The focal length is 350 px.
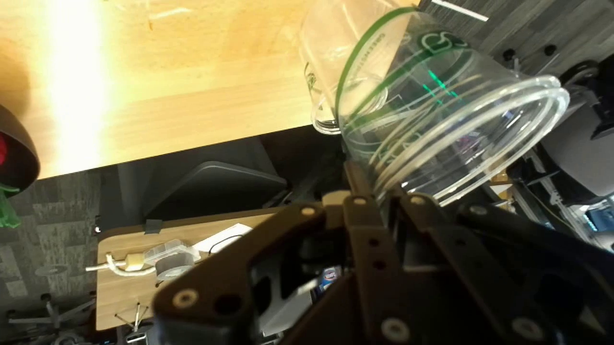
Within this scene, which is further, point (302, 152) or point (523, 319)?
point (302, 152)

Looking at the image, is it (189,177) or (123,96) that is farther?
(189,177)

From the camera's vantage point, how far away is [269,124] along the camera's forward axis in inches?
21.36

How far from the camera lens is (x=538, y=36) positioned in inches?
76.14

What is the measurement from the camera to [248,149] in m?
1.598

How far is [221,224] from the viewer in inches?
50.76

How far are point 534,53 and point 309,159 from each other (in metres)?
1.445

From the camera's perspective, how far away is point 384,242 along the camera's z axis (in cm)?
9.7

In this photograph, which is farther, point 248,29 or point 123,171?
point 123,171

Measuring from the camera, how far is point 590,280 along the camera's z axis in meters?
0.091

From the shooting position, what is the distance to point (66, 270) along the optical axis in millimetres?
2335

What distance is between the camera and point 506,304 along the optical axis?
2.87 inches

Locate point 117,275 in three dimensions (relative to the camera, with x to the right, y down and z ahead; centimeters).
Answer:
(-71.0, 37.7, 131.4)

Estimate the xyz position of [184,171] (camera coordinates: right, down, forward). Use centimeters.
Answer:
(-49.6, -1.3, 141.2)

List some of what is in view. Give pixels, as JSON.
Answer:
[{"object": "held cups", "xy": [451, 105]}]

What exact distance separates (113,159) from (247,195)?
1130 millimetres

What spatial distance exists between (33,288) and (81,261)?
0.426m

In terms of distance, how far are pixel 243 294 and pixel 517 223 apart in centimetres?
8.7
